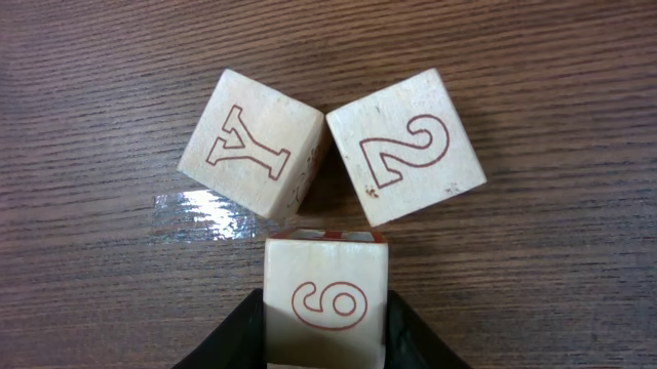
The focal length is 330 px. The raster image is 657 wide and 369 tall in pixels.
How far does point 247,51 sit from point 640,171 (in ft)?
0.427

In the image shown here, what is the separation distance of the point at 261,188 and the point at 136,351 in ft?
0.286

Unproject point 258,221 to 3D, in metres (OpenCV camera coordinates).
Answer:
(-0.023, 0.013, 0.115)

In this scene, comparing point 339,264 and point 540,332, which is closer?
point 339,264

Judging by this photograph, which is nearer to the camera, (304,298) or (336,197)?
(304,298)

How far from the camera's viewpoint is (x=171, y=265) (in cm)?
11.9

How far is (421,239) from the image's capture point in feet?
0.349

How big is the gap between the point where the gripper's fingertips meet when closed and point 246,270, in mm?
34

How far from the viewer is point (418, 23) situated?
0.109 m

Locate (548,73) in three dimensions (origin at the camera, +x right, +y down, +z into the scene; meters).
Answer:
(0.070, -0.035, 0.103)

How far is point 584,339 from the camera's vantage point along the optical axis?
9.8 cm

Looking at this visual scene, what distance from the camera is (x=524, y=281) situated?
101 millimetres

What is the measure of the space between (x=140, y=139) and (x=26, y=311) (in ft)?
0.263

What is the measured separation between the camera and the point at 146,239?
121 mm

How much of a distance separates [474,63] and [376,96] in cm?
4.8

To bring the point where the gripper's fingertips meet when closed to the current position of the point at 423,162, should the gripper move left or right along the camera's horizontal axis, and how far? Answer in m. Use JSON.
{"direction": "right", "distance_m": 0.023}

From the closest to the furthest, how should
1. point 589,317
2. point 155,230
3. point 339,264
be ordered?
1. point 339,264
2. point 589,317
3. point 155,230

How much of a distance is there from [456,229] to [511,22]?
0.069 metres

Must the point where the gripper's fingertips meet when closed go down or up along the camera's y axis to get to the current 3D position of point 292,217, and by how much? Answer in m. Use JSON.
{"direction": "up", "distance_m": 0.023}

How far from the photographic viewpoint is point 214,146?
0.086 meters

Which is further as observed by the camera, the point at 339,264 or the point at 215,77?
the point at 215,77

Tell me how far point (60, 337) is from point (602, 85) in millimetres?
206

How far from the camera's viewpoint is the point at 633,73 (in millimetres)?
99

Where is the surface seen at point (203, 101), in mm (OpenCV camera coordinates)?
(-44, -30, 120)

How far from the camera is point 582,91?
0.332 ft

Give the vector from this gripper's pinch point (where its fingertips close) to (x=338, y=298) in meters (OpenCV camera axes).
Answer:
(0.003, -0.008, -0.018)

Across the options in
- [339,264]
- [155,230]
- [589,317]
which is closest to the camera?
[339,264]
